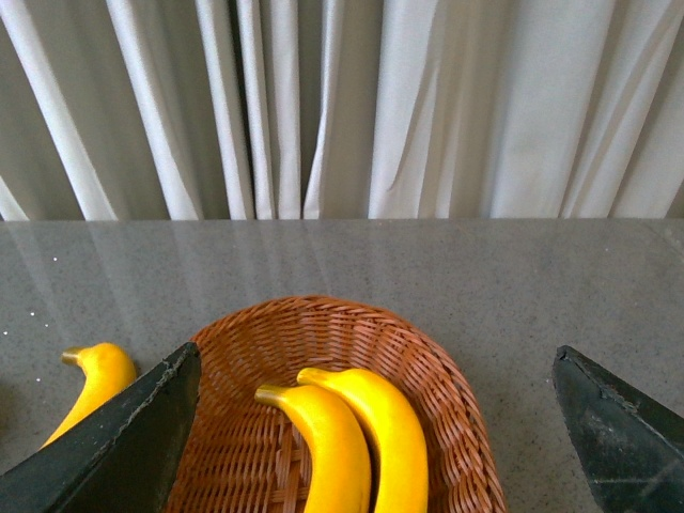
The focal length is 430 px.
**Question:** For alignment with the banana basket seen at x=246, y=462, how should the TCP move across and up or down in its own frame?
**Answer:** left by 8.0 centimetres, down by 21.9 centimetres

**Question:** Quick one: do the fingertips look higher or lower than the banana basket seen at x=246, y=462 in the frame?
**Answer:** higher

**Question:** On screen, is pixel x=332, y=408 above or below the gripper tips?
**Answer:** below

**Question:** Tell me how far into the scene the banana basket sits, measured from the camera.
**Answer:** 31.6 centimetres

